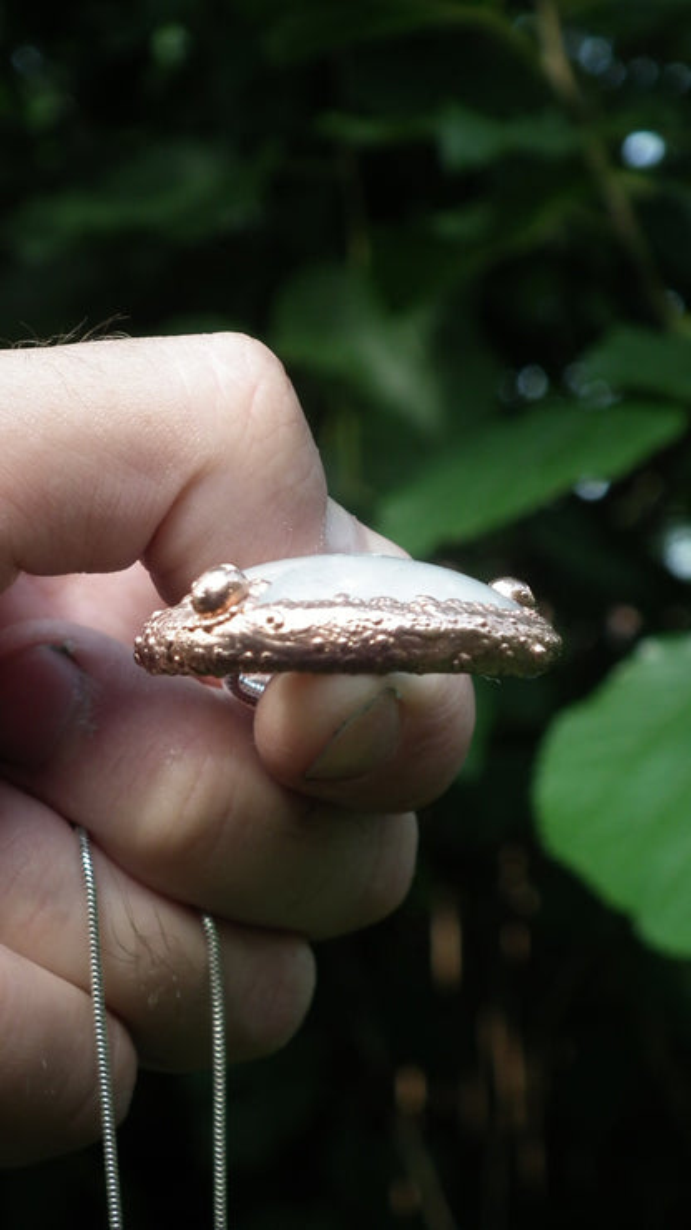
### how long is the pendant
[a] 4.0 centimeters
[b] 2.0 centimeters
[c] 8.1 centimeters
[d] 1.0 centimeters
a

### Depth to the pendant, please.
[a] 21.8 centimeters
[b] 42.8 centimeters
a

